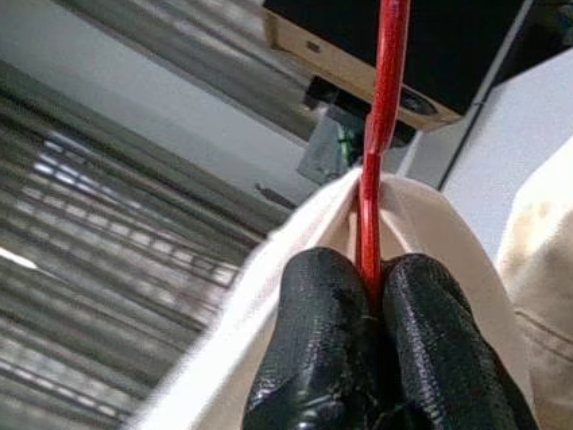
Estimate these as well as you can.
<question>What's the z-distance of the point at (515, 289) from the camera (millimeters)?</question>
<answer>188</answer>
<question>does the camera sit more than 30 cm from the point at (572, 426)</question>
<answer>No.</answer>
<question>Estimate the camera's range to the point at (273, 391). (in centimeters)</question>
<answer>6.2</answer>
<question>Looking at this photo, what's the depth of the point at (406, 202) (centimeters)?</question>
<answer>11.8</answer>
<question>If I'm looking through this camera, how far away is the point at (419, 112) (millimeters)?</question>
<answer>888</answer>
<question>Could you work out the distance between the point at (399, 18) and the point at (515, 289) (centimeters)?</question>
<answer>13.5</answer>
